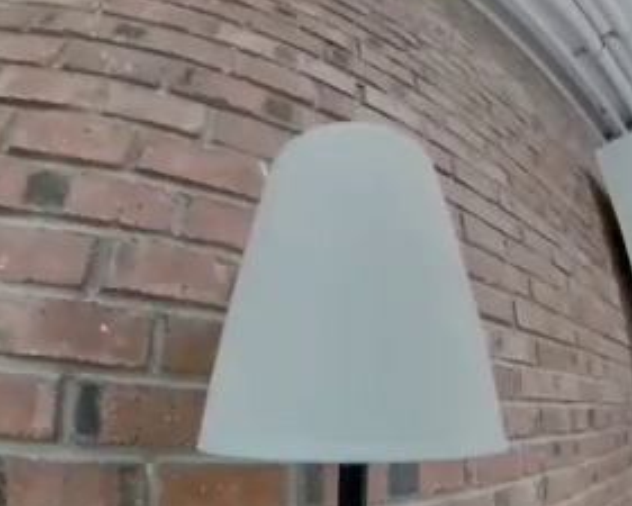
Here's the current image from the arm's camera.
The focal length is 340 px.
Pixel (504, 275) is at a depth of 52 centimetres.
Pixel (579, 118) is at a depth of 150 centimetres.
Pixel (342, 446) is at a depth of 10 centimetres.
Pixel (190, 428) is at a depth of 24 centimetres.
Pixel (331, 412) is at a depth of 10 centimetres.
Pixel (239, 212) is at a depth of 34 centimetres.
